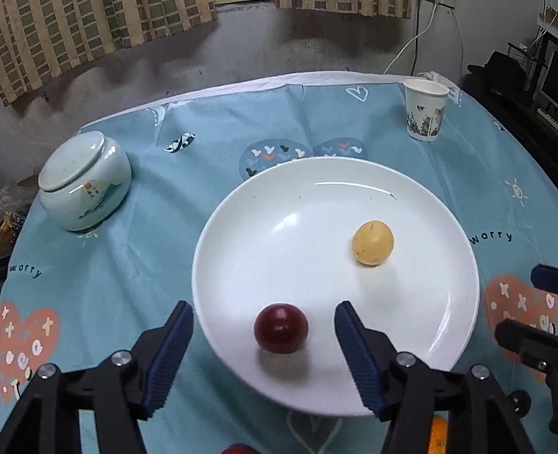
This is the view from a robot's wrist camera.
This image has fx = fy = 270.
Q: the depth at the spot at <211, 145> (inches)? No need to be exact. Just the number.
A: 14
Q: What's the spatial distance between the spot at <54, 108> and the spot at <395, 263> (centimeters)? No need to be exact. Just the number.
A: 121
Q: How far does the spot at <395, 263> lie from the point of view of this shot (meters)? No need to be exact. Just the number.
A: 0.24
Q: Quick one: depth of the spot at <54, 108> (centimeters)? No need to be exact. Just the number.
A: 73
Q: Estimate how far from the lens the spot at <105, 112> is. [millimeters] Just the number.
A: 830
